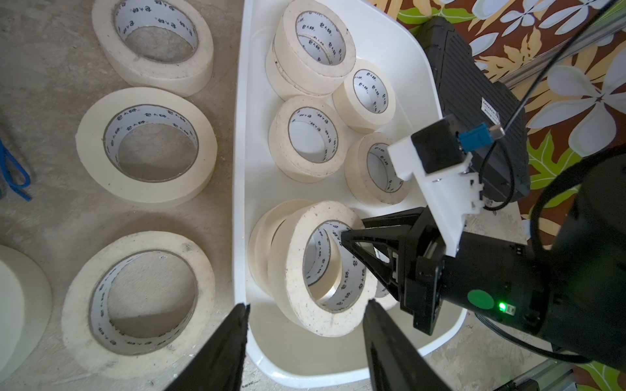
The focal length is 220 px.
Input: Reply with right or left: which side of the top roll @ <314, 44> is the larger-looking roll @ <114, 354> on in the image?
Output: Left
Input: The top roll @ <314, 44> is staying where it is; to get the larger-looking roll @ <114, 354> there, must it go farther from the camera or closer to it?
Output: Farther
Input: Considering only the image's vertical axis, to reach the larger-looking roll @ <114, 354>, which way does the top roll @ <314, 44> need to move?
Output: Down
